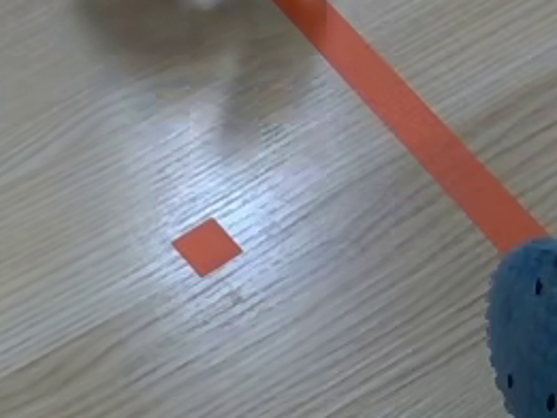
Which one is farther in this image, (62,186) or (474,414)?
(62,186)

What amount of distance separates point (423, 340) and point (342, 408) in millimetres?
40

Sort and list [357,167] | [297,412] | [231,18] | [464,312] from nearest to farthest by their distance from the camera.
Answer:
1. [297,412]
2. [464,312]
3. [357,167]
4. [231,18]

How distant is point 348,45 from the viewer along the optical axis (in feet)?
1.25

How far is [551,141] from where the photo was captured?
14.12 inches

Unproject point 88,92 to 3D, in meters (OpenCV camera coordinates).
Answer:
(-0.084, -0.052, 0.366)

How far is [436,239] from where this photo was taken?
335 mm

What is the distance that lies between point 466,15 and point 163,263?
0.578 ft

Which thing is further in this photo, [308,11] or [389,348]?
[308,11]

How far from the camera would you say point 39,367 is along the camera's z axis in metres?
0.30

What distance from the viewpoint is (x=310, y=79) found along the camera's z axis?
0.37 metres

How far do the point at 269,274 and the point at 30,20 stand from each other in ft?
0.56

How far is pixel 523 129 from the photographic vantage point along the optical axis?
36.2cm

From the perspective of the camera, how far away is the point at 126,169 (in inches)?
13.66

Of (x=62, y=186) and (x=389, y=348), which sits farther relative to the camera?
(x=62, y=186)

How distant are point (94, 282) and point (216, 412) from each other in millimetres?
70

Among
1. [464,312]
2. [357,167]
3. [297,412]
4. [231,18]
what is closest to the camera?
[297,412]

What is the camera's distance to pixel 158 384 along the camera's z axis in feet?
0.99

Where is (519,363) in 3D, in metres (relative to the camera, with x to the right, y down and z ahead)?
(0.030, 0.020, 0.113)

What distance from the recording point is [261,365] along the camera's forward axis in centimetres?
30.8

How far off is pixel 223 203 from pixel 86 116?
0.07 metres

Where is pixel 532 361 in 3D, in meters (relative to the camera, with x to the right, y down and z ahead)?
(0.031, 0.019, 0.110)

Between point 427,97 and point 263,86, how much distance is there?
6.8 cm
